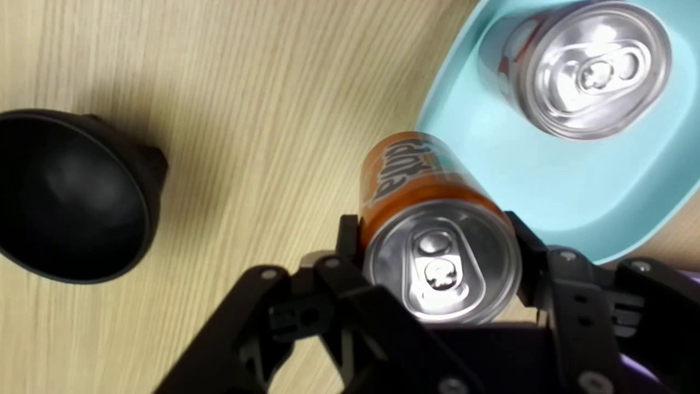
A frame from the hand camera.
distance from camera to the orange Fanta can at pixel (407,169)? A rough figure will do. About 157 millimeters
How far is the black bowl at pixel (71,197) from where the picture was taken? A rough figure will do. About 311 millimeters
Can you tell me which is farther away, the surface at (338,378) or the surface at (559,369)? The surface at (338,378)
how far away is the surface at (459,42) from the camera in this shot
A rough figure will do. About 251 millimeters
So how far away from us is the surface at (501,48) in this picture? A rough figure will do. About 225 millimeters
